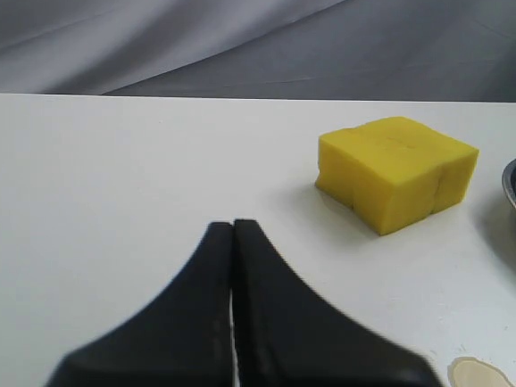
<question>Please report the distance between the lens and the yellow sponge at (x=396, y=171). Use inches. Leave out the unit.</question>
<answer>15.4</answer>
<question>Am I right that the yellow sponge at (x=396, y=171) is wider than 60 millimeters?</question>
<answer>Yes.</answer>
